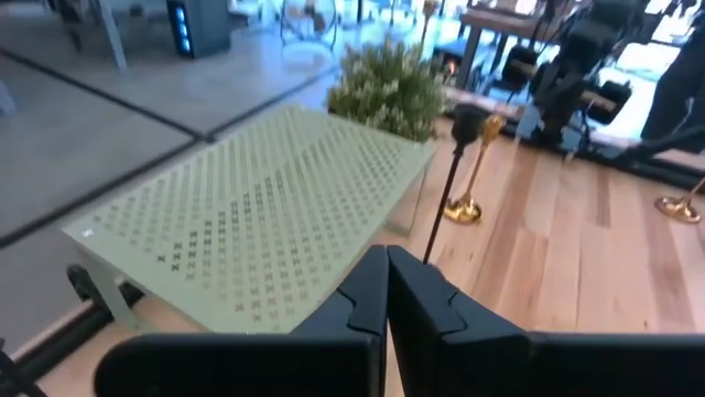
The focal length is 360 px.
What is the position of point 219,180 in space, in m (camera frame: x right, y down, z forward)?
(-0.143, -0.023, 0.377)

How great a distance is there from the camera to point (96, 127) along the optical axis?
2.11 metres

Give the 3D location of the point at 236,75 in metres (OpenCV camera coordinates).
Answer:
(-0.962, -1.024, 2.886)

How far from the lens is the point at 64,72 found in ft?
8.74

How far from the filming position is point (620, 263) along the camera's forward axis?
525 millimetres

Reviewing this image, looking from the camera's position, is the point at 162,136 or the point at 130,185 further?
the point at 162,136

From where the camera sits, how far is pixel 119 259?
28.5 centimetres

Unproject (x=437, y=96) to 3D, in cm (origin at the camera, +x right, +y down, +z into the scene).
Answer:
(12.2, -15.5, 52.5)

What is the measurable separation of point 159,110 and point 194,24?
1032mm

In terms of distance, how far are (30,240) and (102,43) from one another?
2516 millimetres

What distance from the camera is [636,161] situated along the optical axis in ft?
2.40

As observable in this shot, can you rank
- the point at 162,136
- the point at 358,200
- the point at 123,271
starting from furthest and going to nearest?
the point at 162,136
the point at 358,200
the point at 123,271

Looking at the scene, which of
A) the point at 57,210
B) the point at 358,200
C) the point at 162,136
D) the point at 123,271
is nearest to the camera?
the point at 123,271

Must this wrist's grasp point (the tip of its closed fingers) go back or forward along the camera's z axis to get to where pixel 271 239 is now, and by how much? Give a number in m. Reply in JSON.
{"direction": "forward", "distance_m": 0.209}

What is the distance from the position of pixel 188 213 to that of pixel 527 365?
1.133 feet

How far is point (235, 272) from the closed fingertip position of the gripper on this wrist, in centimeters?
20.9

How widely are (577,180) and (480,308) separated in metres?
0.75

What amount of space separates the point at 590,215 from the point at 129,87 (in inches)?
115.40

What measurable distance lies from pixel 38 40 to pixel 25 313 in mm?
3101

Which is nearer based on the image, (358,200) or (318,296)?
(318,296)

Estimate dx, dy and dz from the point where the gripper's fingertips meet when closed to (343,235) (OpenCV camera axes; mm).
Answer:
(-21, 12, 219)

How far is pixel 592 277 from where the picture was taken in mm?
499

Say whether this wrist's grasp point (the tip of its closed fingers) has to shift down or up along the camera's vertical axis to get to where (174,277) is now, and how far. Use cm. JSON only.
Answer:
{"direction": "down", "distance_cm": 4.0}

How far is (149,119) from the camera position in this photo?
7.307ft

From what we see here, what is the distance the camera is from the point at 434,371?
62 millimetres

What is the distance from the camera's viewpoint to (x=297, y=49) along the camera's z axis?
11.685 feet

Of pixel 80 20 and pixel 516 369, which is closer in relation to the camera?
pixel 516 369
